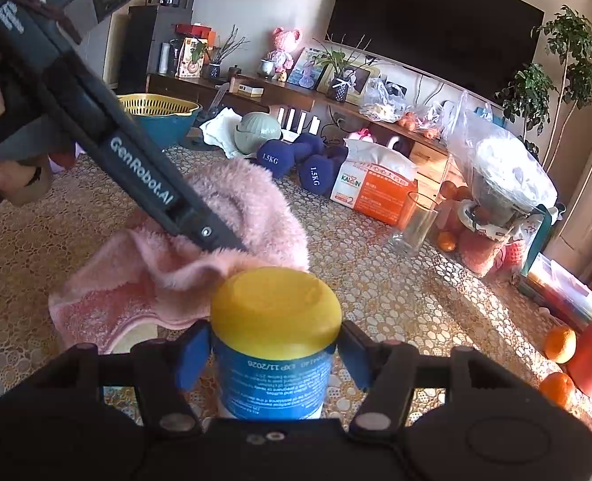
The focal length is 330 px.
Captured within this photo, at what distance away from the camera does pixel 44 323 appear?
8.12 inches

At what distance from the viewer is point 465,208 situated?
48.1 centimetres

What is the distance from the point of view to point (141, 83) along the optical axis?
2273 millimetres

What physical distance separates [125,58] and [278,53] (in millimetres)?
1433

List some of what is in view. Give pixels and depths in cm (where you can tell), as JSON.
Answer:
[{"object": "pink cloth", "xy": [193, 257]}, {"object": "yellow lid", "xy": [275, 333], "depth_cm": 11.3}]

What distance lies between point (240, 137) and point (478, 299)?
485 mm

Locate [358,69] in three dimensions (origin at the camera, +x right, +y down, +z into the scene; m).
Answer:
(0.385, -1.023, 1.781)

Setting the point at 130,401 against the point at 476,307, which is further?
the point at 476,307

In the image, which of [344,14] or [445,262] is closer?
[445,262]

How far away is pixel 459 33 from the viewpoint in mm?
1390

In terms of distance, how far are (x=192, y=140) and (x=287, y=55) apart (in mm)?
1681

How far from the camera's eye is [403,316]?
0.344 metres

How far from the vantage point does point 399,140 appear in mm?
1650

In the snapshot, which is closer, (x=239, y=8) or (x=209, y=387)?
(x=209, y=387)

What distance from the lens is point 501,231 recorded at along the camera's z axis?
43.6cm

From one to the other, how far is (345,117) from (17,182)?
77.59 inches

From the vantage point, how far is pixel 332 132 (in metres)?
2.051

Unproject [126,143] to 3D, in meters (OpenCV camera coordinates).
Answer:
(-0.063, -0.037, 0.110)
